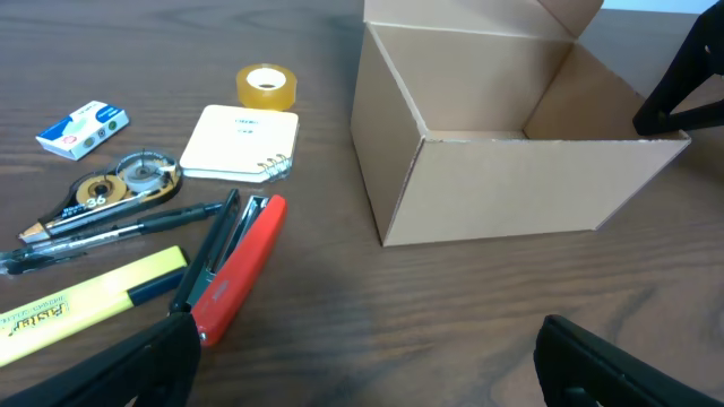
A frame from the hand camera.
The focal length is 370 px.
the yellow marker at (41, 322) observed depth: 7.3 in.
the notebook at (240, 148) span across: 3.2 in.
sensor-to-notebook at (240, 148) distance: 11.3 in.
the small blue-white carton at (74, 136) distance from the yellow marker at (41, 322): 5.7 in.
